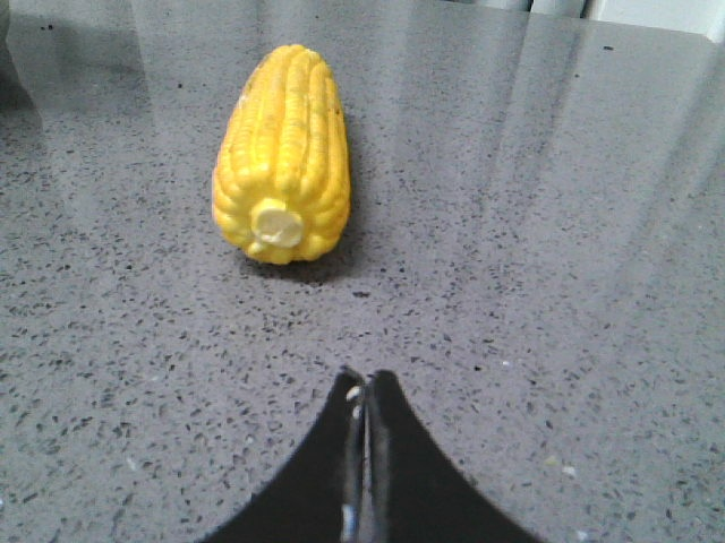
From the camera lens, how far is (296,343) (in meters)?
0.18

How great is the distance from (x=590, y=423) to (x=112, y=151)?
24.1 cm

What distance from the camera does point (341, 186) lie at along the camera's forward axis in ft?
0.65

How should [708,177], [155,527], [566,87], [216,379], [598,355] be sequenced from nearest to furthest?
[155,527] < [216,379] < [598,355] < [708,177] < [566,87]

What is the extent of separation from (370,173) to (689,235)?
0.503ft

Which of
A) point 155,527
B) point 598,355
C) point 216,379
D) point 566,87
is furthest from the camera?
point 566,87

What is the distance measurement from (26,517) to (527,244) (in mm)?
199

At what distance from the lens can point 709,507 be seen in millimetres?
150

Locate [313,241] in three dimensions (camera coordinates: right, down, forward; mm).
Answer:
(-19, -6, 196)

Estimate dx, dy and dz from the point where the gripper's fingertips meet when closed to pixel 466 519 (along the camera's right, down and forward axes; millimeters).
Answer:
(11, -1, -51)

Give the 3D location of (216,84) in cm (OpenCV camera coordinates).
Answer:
(-9.5, -11.1, 35.3)

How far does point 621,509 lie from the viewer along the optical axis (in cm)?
14.7

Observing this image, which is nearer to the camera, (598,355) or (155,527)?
(155,527)

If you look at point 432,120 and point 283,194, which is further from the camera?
point 432,120

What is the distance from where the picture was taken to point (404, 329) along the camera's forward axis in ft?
0.63

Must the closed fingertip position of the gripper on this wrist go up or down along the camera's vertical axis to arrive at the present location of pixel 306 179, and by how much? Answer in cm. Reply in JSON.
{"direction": "up", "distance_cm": 5.9}

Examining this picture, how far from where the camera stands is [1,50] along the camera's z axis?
0.36 metres

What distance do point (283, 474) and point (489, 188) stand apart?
0.738 ft

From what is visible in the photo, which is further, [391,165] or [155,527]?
[391,165]

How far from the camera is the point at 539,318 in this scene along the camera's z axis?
0.671 ft

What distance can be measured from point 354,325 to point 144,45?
308mm

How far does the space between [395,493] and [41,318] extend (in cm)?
15.4

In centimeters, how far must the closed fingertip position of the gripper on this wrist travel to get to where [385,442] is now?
3.1

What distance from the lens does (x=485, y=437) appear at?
16.1cm

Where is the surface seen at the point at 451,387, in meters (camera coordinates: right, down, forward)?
(0.027, 0.040, 0.174)

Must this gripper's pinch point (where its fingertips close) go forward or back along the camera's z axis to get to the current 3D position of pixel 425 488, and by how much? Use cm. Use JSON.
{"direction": "back", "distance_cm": 4.4}

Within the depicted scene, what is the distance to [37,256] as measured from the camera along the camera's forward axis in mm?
205
